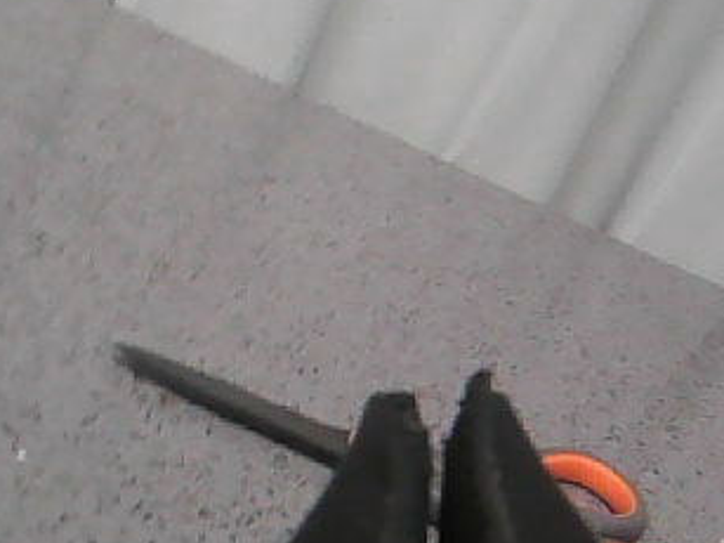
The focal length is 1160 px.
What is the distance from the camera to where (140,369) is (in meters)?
0.357

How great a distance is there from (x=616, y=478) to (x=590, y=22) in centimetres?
27.1

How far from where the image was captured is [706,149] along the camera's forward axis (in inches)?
24.61

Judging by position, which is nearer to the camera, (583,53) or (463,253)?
(463,253)

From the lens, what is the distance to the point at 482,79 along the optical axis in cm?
62.1

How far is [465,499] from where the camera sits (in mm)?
98

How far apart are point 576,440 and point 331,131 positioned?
0.224 m

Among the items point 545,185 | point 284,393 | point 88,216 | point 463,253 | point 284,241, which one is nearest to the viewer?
point 284,393

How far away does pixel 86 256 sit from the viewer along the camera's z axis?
1.306ft

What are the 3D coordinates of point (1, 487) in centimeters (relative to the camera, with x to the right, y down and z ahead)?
(-8.7, 5.1, 29.7)

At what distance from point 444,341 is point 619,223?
23.2 centimetres

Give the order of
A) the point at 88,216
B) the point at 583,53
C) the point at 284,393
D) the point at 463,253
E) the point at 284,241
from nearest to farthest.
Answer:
1. the point at 284,393
2. the point at 88,216
3. the point at 284,241
4. the point at 463,253
5. the point at 583,53

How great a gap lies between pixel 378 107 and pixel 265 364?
275 mm

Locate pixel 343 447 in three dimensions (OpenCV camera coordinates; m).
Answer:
(-0.005, 0.052, 0.358)

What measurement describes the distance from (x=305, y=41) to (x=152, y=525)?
13.97 inches

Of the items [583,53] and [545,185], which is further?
[545,185]

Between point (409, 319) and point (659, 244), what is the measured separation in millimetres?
246

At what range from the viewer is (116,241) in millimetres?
415

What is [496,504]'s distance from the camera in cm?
9.2

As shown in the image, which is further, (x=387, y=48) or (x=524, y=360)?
(x=387, y=48)

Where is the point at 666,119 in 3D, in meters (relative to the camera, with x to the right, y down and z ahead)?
(0.170, -0.084, 0.636)

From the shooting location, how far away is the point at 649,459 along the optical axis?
0.460 m

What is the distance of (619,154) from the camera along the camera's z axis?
65.0cm
